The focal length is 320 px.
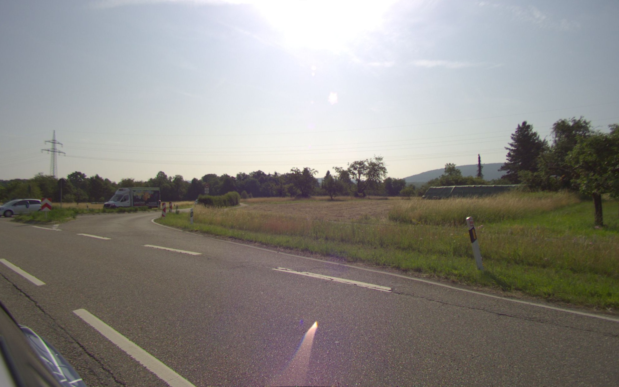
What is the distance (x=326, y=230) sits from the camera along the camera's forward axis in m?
11.6

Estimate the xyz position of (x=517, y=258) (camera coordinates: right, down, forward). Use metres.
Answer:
(4.65, 1.39, 7.01)

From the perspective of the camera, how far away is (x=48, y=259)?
25.7 feet

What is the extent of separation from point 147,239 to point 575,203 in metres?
30.2

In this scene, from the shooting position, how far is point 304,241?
9896 mm

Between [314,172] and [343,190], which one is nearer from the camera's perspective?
[343,190]

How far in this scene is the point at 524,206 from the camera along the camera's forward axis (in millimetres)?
19480

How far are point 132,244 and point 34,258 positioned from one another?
265 centimetres

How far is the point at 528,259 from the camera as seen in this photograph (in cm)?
679

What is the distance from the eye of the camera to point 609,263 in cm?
591

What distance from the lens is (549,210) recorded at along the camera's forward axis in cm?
2166

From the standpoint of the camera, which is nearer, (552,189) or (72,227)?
(72,227)

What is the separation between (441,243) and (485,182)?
260 feet

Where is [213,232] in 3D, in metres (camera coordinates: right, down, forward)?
(-3.93, 1.68, 13.89)

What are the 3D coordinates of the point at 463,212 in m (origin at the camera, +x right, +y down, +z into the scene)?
(7.69, 0.94, 15.55)

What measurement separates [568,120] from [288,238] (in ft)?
118

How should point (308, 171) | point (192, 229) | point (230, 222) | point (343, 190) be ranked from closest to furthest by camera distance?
point (192, 229) → point (230, 222) → point (343, 190) → point (308, 171)

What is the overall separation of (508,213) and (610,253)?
13.5 meters

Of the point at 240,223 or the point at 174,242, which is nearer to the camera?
the point at 174,242

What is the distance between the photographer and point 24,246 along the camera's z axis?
1039cm

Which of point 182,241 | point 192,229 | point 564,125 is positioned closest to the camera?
point 182,241

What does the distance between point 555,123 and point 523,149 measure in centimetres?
5090

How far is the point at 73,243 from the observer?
10811mm
